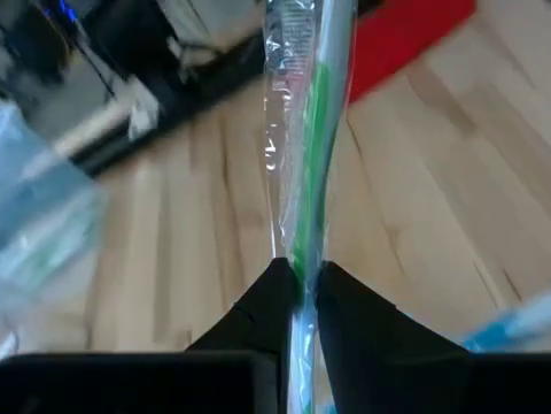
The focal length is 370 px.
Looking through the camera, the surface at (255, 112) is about 16.4 in away.
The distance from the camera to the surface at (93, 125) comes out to 23.6 in.
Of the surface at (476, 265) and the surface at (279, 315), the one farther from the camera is the surface at (476, 265).
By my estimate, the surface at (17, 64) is 145.0 in from the camera.
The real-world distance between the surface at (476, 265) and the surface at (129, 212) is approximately 14.5 in.
